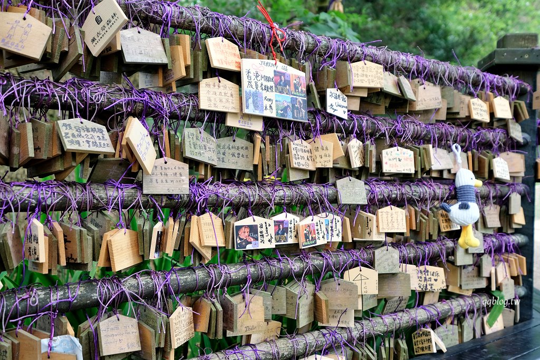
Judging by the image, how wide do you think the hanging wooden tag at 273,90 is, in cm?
about 13.1 cm
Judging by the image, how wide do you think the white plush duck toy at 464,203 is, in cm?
about 7.4 cm
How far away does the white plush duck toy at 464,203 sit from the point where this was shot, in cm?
about 138.0 cm
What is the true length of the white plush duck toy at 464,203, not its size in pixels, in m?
about 0.209 m
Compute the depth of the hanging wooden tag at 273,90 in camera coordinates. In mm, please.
about 1187 mm
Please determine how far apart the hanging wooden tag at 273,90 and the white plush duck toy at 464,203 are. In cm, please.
about 47.5 cm
